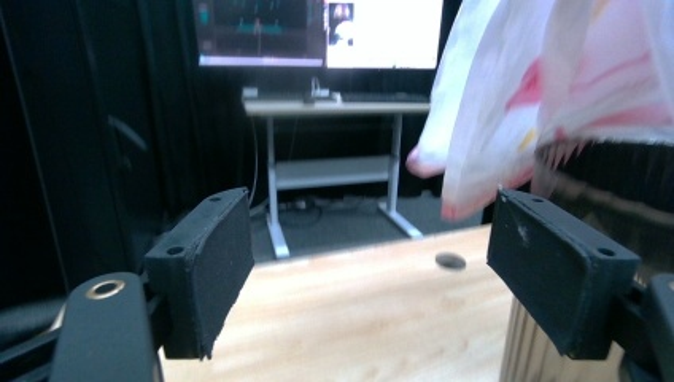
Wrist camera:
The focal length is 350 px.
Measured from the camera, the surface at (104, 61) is 1.21 meters away.
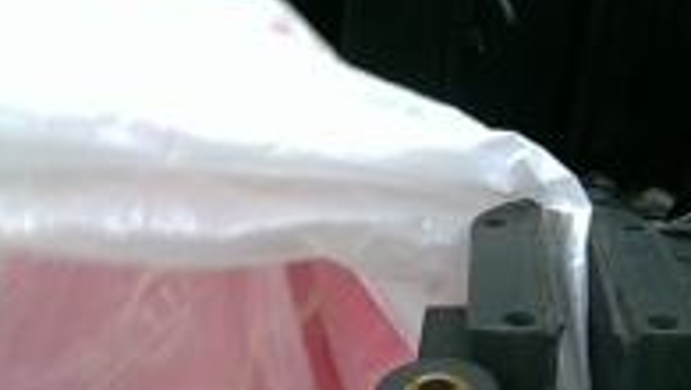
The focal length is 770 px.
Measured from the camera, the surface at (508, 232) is 0.10 meters away.
